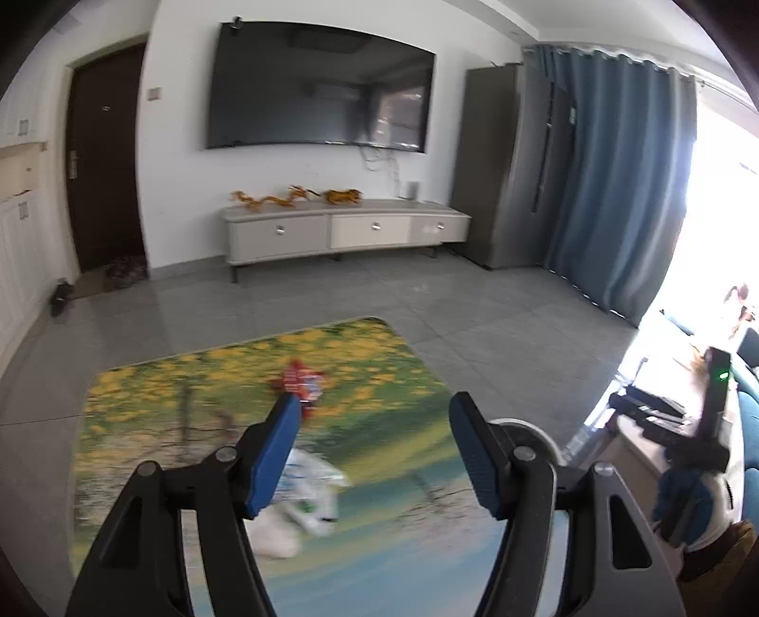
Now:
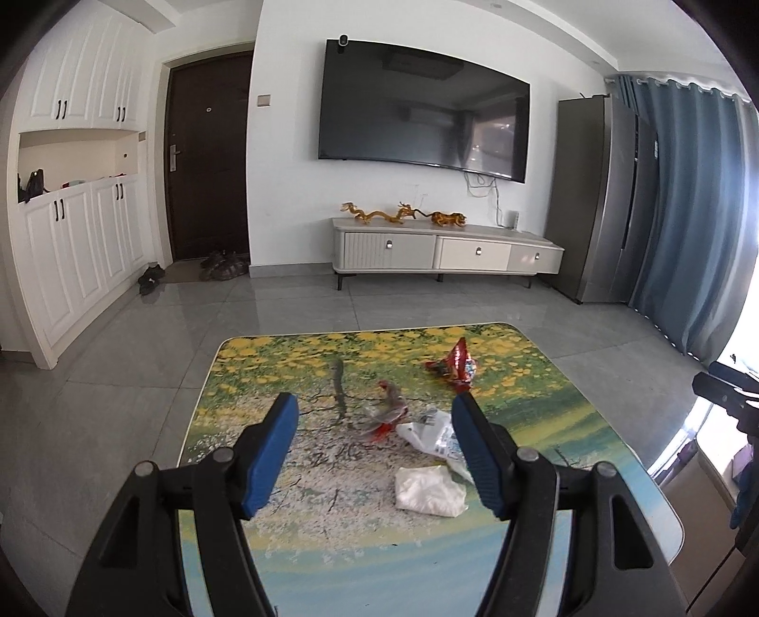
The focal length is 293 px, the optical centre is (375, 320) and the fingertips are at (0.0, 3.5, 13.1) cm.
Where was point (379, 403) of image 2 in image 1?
[216, 434]
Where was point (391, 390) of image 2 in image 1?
[226, 419]
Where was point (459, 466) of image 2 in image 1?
[288, 506]
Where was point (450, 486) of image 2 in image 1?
[282, 527]
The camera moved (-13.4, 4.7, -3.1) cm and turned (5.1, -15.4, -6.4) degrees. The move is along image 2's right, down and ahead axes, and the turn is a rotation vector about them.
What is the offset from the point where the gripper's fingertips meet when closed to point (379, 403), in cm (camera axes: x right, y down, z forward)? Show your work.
In image 1: (216, 434)
Lens distortion: too large to triangulate
Depth by eye ≈ 37.9 cm
Right of the camera ≈ 0.5 cm
Down from the camera ≈ 11.0 cm
From the fingertips = (right, down, depth) - fingertips = (0.5, 11.0, 37.9) - (0.0, 3.5, 13.1) = (0.5, 7.5, 24.8) cm
Is that point where the fingertips would close? no
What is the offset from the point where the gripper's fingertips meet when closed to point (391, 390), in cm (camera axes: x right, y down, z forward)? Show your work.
In image 1: (226, 419)
Lens distortion: too large to triangulate
Depth by eye ≈ 37.4 cm
Right of the camera ≈ 2.1 cm
Down from the camera ≈ 9.1 cm
From the fingertips = (right, down, depth) - fingertips = (2.1, 9.1, 37.4) - (0.0, 3.5, 13.1) = (2.1, 5.6, 24.3) cm
Is that point where the fingertips would close? no
